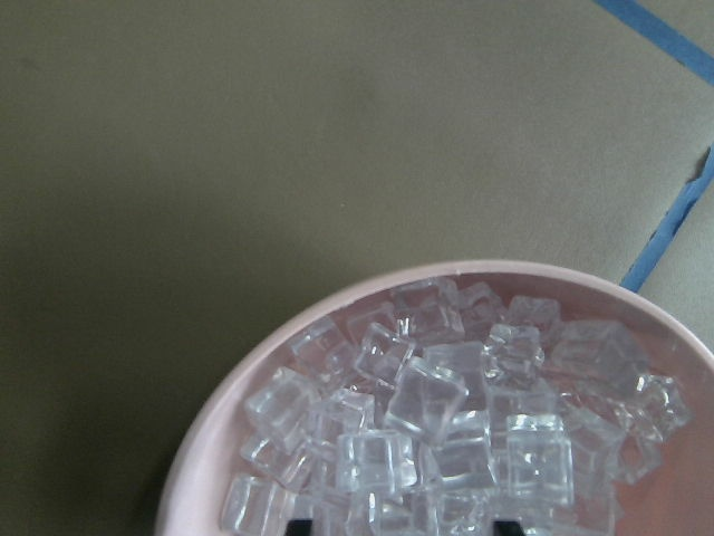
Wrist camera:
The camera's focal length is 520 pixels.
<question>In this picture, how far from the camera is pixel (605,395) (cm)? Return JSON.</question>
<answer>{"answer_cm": 19.4}</answer>
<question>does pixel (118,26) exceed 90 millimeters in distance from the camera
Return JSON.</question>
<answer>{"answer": true}</answer>
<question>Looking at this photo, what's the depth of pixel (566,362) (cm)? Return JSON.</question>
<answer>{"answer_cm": 19.5}</answer>
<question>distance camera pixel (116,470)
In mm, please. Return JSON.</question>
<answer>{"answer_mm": 258}</answer>
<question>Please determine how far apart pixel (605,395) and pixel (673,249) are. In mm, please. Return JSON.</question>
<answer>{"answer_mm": 106}</answer>
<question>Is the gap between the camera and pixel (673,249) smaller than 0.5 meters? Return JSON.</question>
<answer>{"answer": true}</answer>
